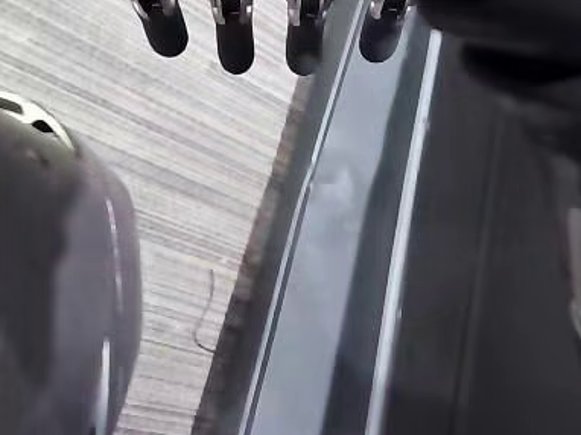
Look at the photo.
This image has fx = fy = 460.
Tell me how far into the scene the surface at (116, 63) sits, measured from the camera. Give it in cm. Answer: roughly 58.4 cm
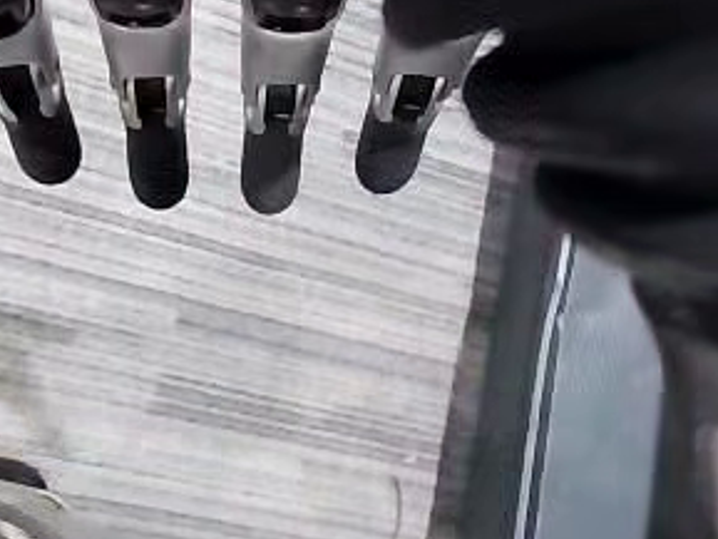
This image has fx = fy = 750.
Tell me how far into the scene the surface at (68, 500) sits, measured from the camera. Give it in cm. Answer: roughly 52.3 cm
